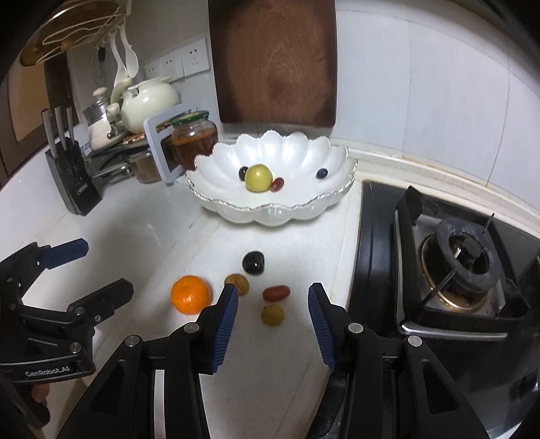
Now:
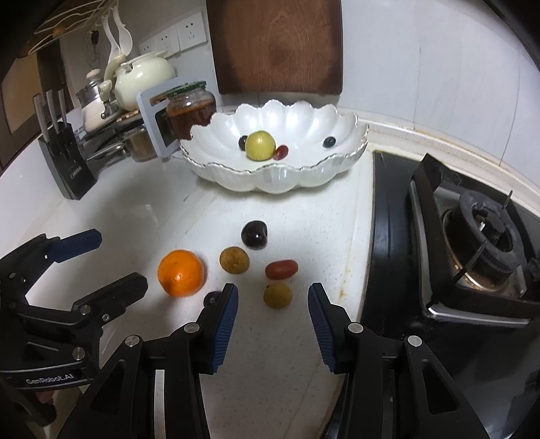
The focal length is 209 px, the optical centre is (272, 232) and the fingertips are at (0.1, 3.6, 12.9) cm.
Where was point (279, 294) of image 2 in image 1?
[274, 314]
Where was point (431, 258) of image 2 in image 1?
[405, 283]
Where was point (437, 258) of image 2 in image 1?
[410, 283]
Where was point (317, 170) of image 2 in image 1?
[308, 208]
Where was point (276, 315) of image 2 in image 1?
[271, 330]
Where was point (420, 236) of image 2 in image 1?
[398, 262]
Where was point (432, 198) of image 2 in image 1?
[411, 228]
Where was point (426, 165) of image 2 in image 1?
[408, 197]
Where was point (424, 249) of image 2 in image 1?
[400, 274]
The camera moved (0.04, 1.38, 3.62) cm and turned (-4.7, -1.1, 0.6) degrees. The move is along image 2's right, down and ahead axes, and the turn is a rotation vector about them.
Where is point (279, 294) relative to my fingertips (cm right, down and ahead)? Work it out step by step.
In image 1: (274, 314)
Lens distortion: small
Without the rotation = (274, 314) rotated by (4.7, 1.1, -0.6) degrees = (279, 295)
Disparity in y = 295 − 294 = 1 px, too small to triangulate
Depth ≈ 16.1 cm
Right of the camera ≈ 0.5 cm
Down from the camera ≈ 5.0 cm
Offset = (right, down, depth) − fingertips = (0.5, 5.0, 16.1) − (0.1, 3.6, 12.9) = (0.4, 1.4, 3.2) cm
Between the fingers? no
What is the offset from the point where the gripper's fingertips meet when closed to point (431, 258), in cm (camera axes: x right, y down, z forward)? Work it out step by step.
In image 1: (405, 283)
Lens distortion: too large to triangulate
Depth ≈ 14.5 cm
Right of the camera ≈ 14.1 cm
Down from the camera ≈ 2.3 cm
Offset = (right, down, depth) − fingertips = (14.1, 2.3, 14.5) − (0.1, 3.6, 12.9) = (14.0, -1.3, 1.6) cm
Between the fingers? no
